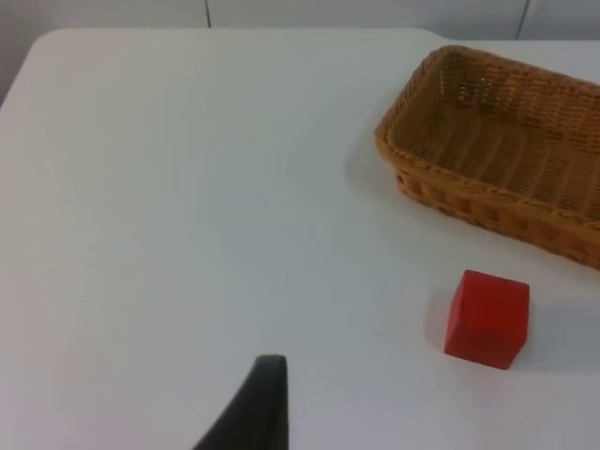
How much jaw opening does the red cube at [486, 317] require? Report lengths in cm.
5.7 cm.

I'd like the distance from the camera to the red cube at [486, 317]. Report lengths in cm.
41.1 cm.

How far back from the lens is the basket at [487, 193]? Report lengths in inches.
18.3 in.

